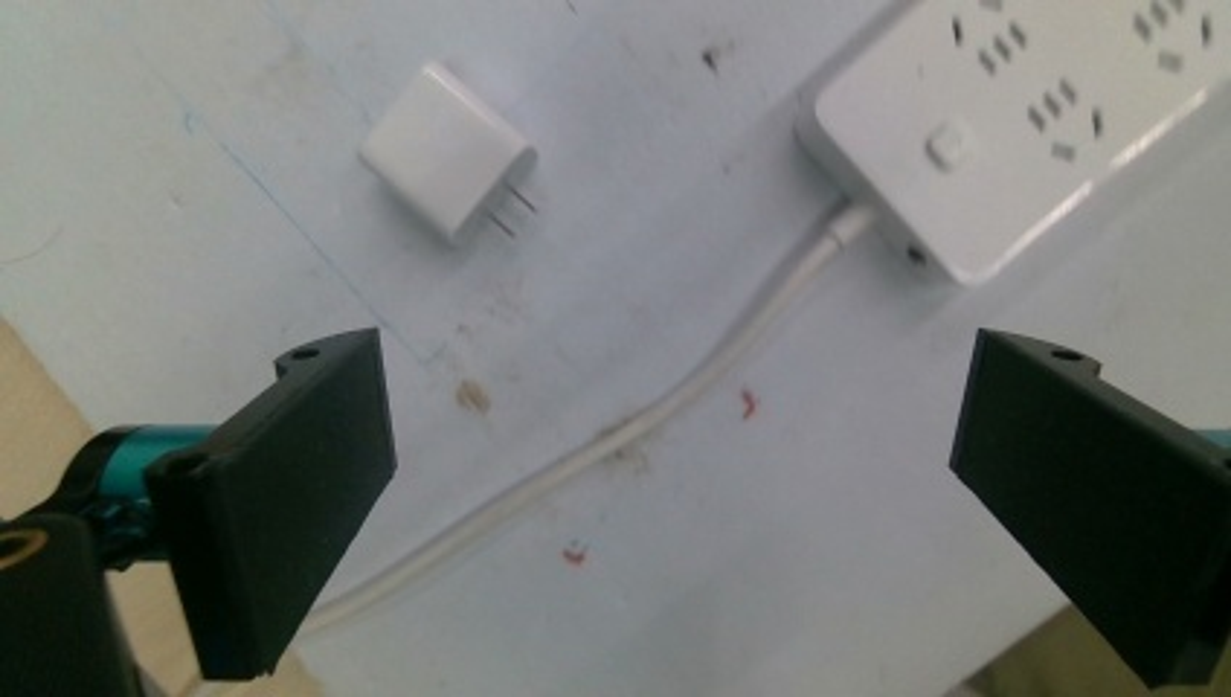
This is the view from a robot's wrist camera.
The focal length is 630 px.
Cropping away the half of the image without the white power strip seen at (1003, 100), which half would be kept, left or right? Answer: right
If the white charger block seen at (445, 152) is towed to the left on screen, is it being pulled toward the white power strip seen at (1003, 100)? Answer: no
